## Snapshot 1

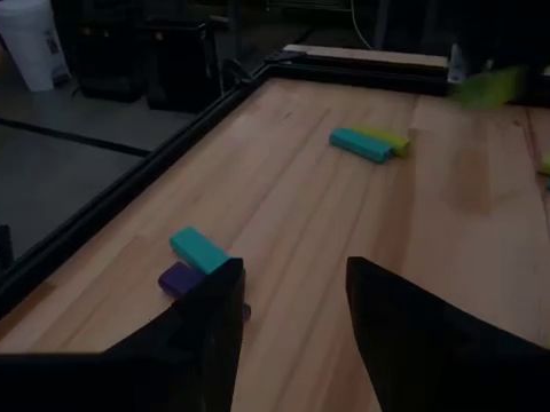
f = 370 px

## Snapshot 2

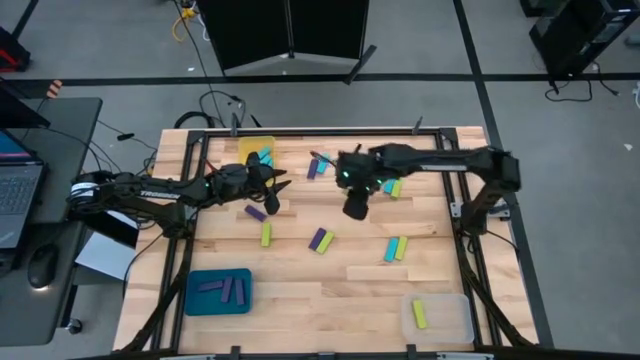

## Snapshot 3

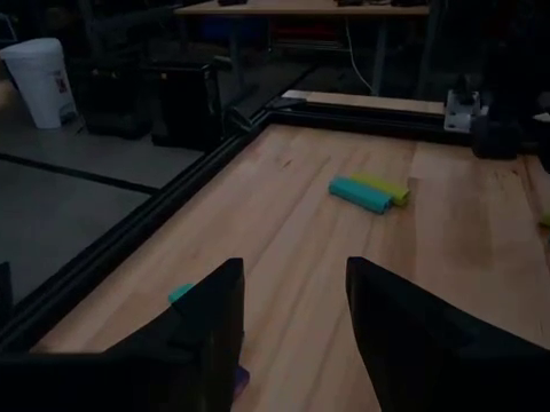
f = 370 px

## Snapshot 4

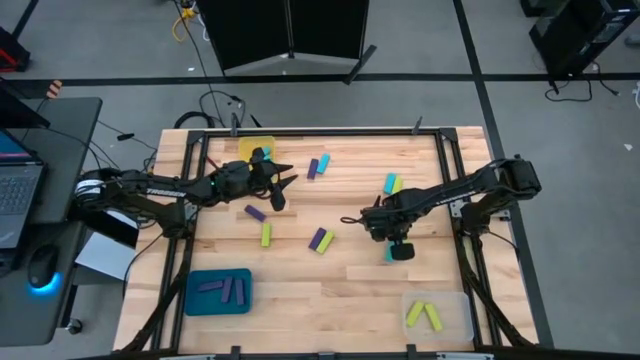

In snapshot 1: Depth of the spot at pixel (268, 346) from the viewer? 25.6 centimeters
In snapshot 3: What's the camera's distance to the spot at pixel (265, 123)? 64.4 centimeters
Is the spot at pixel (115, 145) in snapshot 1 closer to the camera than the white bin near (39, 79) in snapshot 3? yes
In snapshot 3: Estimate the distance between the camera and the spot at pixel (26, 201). 204.4 centimeters
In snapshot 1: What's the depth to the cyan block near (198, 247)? 31.4 centimeters
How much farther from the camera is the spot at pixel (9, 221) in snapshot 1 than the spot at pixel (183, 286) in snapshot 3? 132.9 centimeters
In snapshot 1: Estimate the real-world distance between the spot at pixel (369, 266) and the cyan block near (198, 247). 23.5 centimeters
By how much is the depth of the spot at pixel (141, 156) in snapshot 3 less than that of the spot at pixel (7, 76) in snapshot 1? 73.0 centimeters
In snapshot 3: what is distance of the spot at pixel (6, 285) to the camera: 147.0 centimeters
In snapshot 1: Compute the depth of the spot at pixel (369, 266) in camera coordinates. 9.8 centimeters
